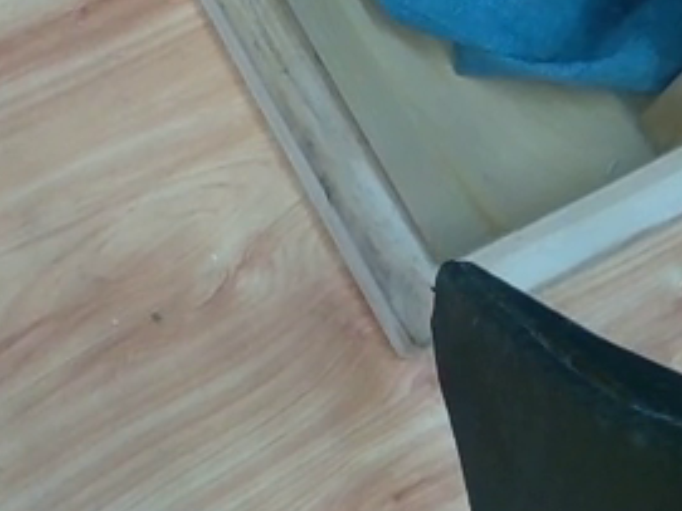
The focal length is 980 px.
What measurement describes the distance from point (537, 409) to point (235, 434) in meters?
0.193

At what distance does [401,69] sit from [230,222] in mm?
72

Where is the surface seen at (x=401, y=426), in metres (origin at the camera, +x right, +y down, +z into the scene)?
(0.016, 0.049, 0.298)

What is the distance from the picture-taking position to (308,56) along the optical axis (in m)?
0.260

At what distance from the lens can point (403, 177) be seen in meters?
0.305

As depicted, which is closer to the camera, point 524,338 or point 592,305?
point 524,338

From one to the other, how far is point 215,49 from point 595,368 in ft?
0.760

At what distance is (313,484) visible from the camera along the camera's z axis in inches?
11.61

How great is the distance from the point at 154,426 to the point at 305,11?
139 millimetres

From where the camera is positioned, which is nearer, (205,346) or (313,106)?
(313,106)

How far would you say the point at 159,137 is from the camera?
0.310 metres

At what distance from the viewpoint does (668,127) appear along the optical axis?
0.290 m

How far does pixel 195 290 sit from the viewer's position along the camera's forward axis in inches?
11.93

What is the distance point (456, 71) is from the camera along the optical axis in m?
0.309

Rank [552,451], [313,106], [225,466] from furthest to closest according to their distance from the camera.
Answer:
1. [225,466]
2. [313,106]
3. [552,451]

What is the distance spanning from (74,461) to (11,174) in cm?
9.3

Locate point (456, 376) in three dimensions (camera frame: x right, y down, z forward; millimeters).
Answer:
(16, 17, 145)

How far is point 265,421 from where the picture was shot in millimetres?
298

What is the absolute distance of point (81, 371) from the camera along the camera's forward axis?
0.299 metres

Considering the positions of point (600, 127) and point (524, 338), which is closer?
point (524, 338)

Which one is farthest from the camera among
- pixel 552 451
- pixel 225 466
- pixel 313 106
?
pixel 225 466

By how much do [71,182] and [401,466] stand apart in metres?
0.133

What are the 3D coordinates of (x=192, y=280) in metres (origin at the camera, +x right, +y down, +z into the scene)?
(-0.046, 0.008, 0.303)
